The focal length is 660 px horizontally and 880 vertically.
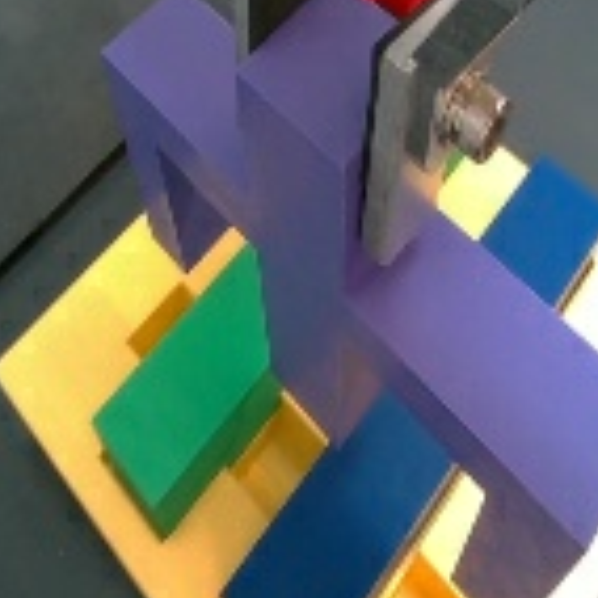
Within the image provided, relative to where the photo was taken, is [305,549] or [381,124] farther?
[305,549]

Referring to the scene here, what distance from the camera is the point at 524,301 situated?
0.517 ft

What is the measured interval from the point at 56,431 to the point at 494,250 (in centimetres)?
19.1

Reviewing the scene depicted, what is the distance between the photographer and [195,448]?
0.239 meters

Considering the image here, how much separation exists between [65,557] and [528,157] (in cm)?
30.7

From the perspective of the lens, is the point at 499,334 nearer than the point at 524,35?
Yes

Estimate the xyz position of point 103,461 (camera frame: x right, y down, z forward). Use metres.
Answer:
(-0.081, 0.050, 0.272)

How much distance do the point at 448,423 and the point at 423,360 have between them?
0.041 feet

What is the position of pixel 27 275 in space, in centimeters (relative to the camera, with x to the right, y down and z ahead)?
(-15.3, -1.0, 36.9)

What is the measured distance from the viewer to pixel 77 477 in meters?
0.266

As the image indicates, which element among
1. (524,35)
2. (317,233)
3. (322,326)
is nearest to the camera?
(317,233)

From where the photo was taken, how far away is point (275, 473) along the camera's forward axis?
293mm

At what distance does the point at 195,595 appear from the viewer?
0.247 meters

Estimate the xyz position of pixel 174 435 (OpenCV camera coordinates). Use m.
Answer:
(-0.045, 0.037, 0.241)

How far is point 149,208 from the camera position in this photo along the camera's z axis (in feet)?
0.793

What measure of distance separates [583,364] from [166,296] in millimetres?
195

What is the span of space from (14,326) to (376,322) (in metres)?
0.262

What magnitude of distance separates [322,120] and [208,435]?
129 millimetres

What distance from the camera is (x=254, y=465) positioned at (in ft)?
0.969

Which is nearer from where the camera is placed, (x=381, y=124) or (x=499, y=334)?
(x=381, y=124)

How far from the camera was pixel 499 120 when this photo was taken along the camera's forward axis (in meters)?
0.115

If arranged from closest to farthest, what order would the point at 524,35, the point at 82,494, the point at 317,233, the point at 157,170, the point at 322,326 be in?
the point at 317,233 < the point at 322,326 < the point at 157,170 < the point at 82,494 < the point at 524,35

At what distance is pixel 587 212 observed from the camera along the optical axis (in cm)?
28.1
